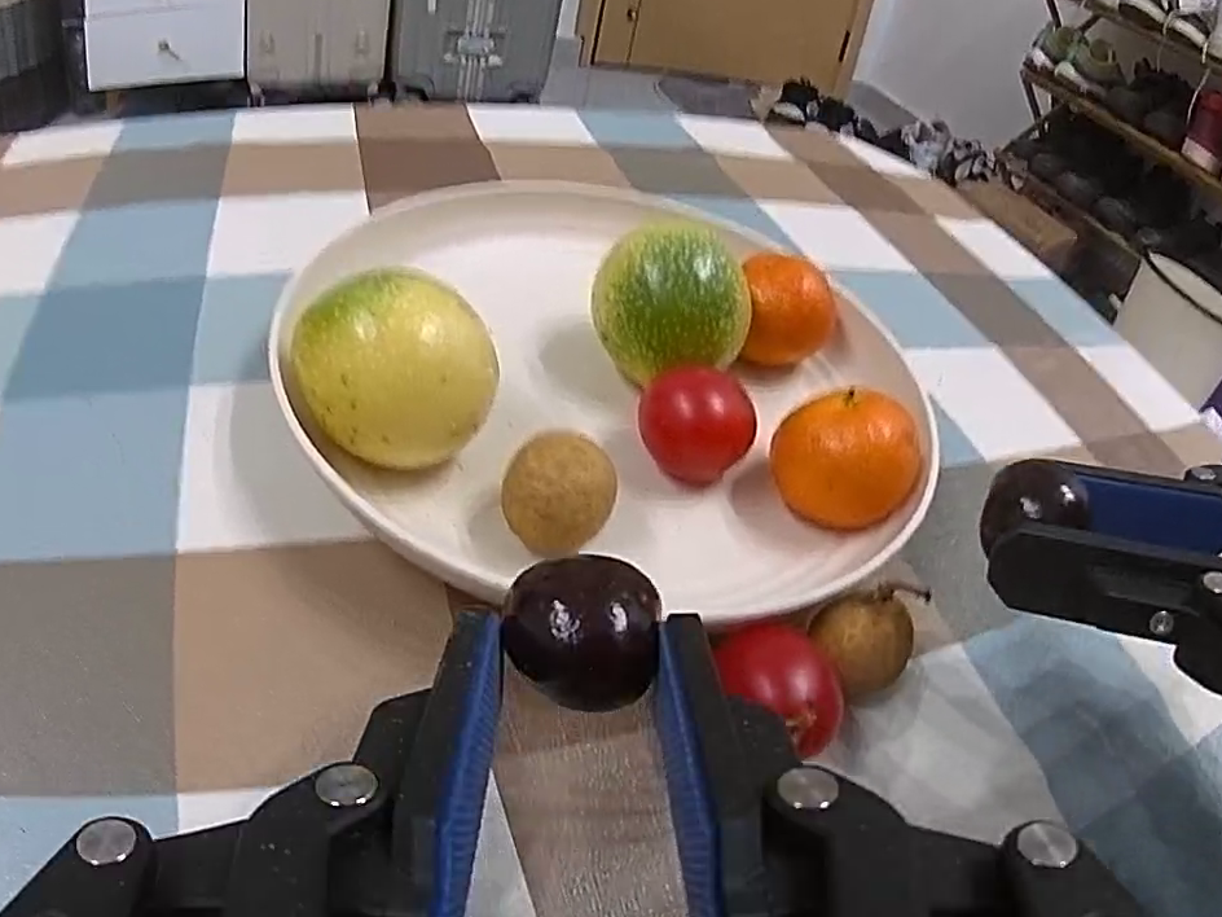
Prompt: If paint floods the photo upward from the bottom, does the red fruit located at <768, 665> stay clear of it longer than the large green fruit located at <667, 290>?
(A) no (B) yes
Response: A

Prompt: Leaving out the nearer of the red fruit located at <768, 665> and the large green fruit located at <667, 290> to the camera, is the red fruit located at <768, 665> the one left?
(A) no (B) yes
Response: A

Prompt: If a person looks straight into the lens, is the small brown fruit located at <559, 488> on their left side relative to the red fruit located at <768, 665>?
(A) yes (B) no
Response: B

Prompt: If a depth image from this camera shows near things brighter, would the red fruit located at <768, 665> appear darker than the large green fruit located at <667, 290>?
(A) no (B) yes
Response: A

